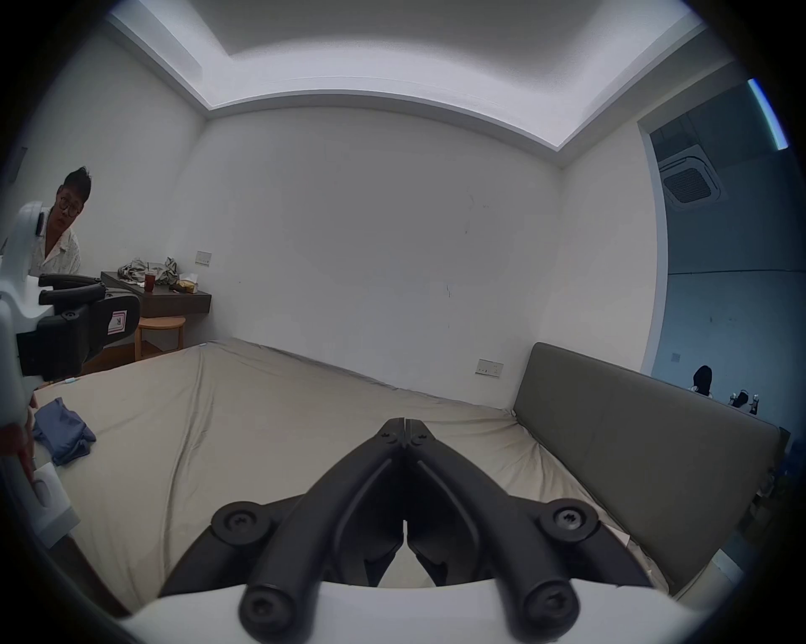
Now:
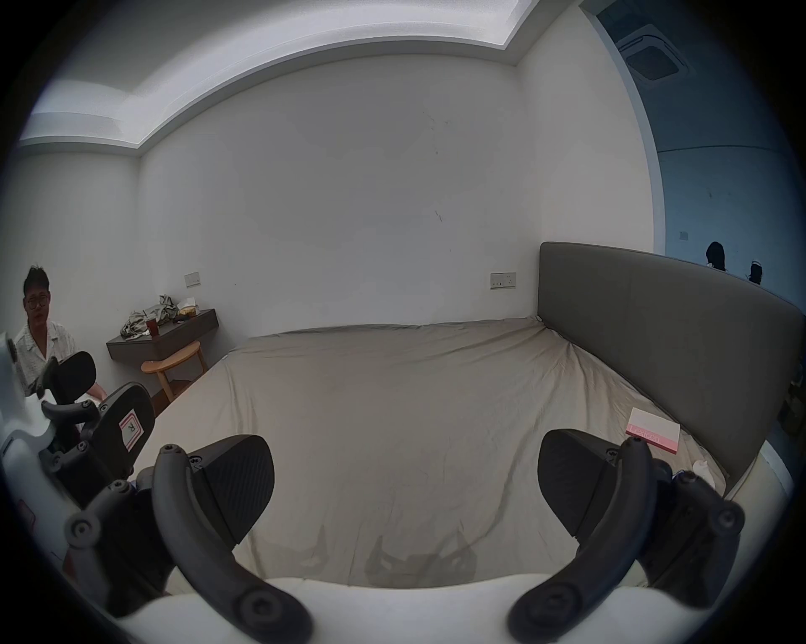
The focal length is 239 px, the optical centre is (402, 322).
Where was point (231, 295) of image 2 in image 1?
[231, 290]
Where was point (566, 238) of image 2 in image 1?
[560, 343]
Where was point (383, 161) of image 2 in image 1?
[415, 224]
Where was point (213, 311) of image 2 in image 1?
[209, 297]
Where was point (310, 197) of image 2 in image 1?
[339, 231]
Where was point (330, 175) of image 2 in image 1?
[364, 219]
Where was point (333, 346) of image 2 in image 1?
[308, 378]
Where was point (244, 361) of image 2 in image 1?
[220, 357]
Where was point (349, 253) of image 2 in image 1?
[354, 296]
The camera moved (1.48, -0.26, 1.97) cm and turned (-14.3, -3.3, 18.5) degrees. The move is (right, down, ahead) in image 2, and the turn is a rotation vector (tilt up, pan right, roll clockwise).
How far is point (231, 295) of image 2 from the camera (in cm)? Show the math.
Same point in image 1: (231, 290)
Lens distortion: too large to triangulate
Depth ≈ 139.6 cm
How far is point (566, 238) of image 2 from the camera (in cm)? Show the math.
Same point in image 1: (560, 343)
Lens distortion: too large to triangulate
Depth ≈ 110.0 cm
